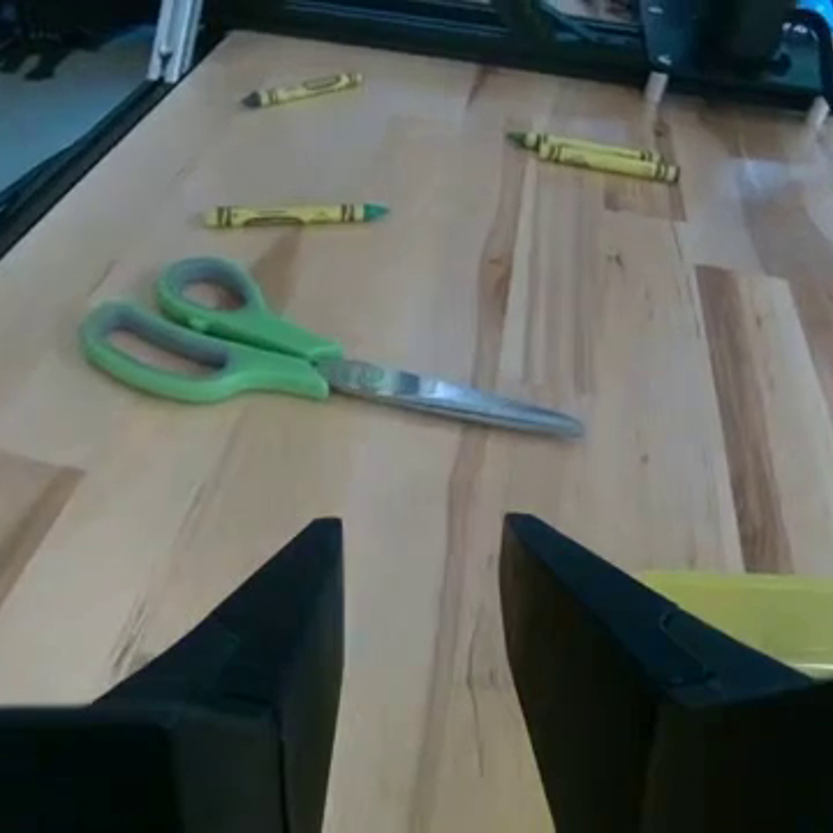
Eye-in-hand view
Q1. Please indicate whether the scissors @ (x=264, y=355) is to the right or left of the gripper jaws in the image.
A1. left

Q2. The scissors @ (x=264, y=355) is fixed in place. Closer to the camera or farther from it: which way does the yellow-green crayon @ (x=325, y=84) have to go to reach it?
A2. closer

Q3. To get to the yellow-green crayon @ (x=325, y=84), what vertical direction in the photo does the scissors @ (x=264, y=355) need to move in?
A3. up

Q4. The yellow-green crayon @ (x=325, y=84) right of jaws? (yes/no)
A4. no

